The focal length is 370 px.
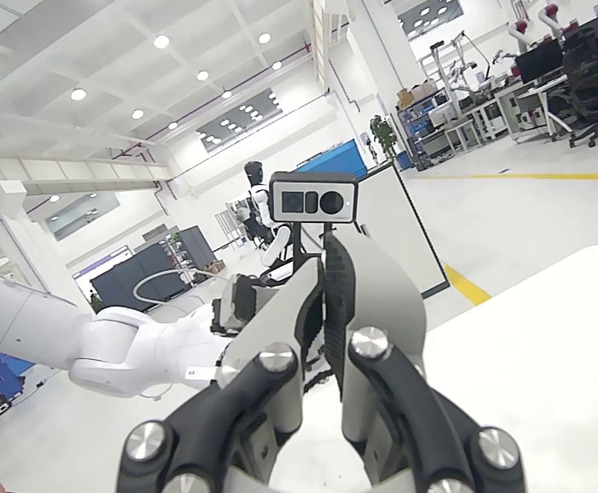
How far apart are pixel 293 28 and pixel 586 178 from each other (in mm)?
5510

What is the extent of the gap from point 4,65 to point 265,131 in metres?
4.080

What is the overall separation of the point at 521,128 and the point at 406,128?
5.852 feet

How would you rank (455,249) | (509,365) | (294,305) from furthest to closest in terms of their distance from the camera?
(455,249) > (509,365) > (294,305)

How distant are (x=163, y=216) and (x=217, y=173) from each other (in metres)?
1.382

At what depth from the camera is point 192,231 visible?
679.5 centimetres

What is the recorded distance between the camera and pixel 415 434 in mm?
76

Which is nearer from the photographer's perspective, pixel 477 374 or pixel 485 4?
pixel 477 374

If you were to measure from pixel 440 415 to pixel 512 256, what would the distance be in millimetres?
2672

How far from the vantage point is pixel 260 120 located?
705.8 cm

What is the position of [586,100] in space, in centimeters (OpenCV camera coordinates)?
(301.8, -153.4, 365.5)

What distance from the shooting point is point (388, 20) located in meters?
5.654

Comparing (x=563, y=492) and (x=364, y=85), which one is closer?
(x=563, y=492)

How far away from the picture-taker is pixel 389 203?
222.6cm

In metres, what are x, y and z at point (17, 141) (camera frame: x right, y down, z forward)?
(-4.433, -1.663, 5.614)

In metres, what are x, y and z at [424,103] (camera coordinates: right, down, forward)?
(2.133, -2.422, 6.090)

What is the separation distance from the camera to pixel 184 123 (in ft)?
23.299

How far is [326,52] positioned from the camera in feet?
21.769

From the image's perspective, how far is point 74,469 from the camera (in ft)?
8.866

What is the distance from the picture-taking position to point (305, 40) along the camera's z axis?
22.671 ft

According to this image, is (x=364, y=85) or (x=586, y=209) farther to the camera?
(x=364, y=85)

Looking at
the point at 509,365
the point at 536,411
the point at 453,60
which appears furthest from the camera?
the point at 453,60

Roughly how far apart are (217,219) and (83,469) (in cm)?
516.6
